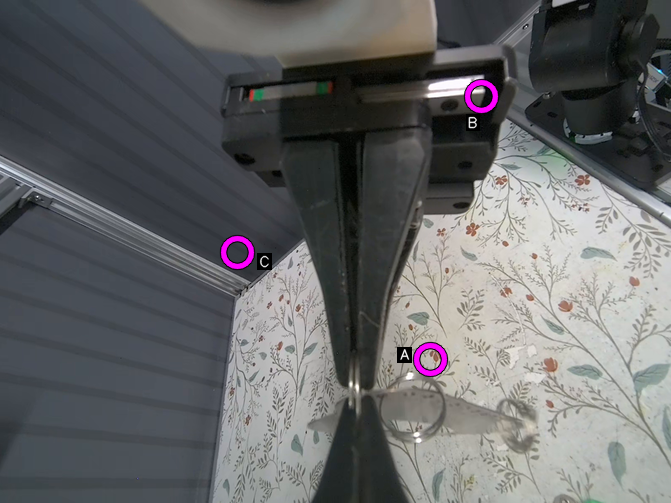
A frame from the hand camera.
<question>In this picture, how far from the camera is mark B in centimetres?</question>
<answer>8.6 cm</answer>
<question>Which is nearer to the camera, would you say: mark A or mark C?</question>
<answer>Mark A</answer>
